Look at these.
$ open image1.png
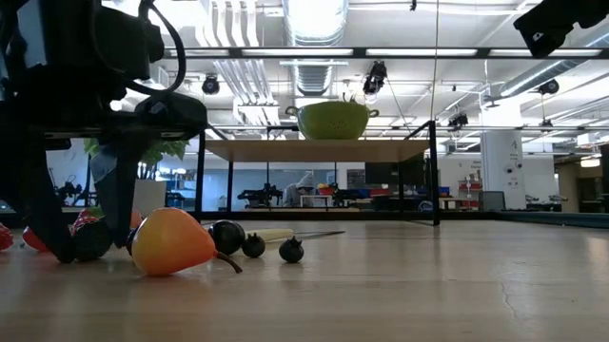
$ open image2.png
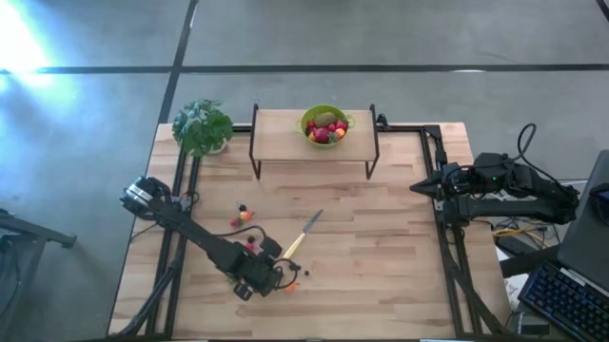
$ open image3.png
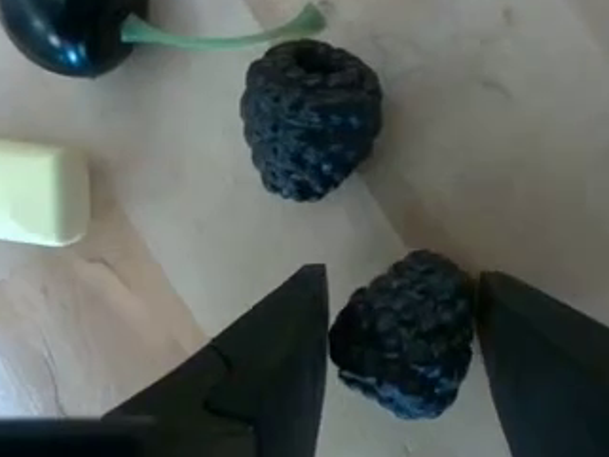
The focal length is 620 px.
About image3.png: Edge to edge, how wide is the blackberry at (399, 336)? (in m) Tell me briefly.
0.021 meters wide.
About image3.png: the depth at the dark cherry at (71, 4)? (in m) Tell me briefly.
Looks like 0.101 meters.
